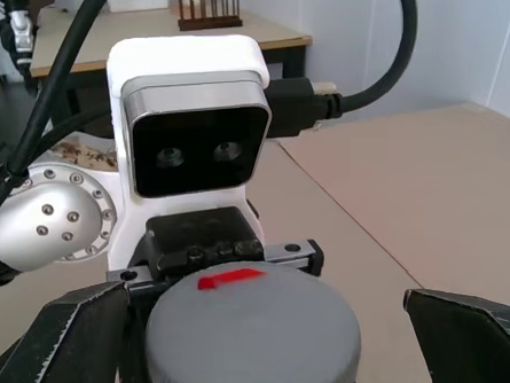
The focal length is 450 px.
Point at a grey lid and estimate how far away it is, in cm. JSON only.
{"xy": [253, 356], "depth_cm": 8.6}
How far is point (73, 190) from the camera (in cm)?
21.9
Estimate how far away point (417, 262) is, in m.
0.451
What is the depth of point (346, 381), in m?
0.085
